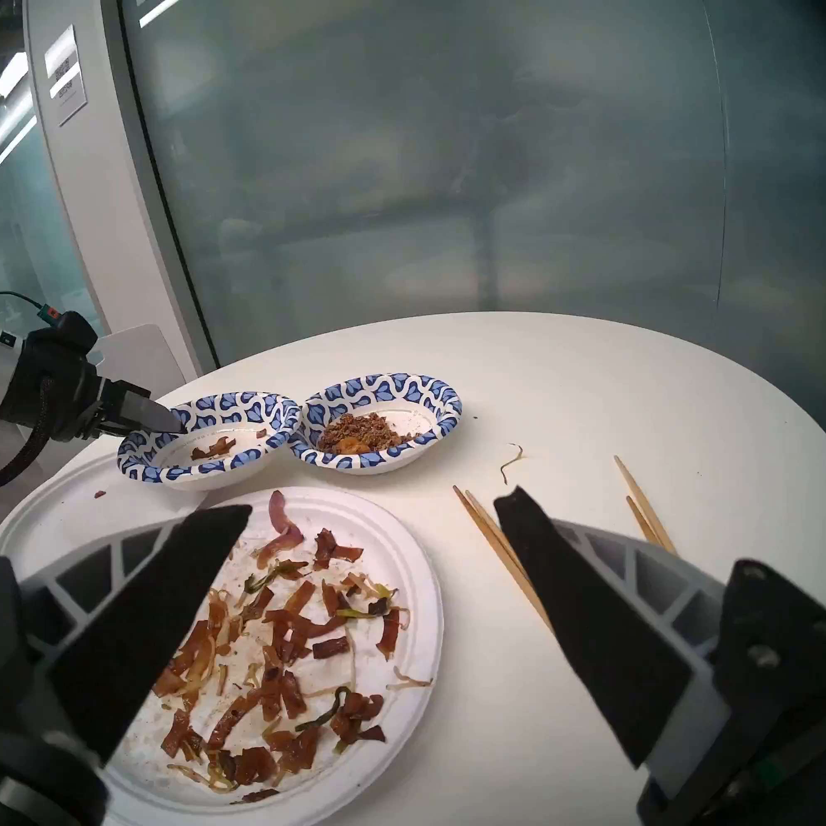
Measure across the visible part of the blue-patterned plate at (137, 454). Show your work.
Real span ≈ 17.9 cm
Opposite edges: (119, 468), (300, 417)
Apparent span = √((300 - 119)² + (468 - 417)²) = 188 px
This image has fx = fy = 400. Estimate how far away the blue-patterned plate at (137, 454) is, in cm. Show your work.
Distance from the camera = focal length × real span / apparent span = 400 × 17.9 / 188 = 38.1 cm
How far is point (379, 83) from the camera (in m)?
0.738
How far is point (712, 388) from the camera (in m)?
0.407
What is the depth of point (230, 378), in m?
0.708
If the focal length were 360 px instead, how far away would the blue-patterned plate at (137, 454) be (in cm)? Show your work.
Distance from the camera = focal length × real span / apparent span = 360 × 17.9 / 188 = 34.3 cm
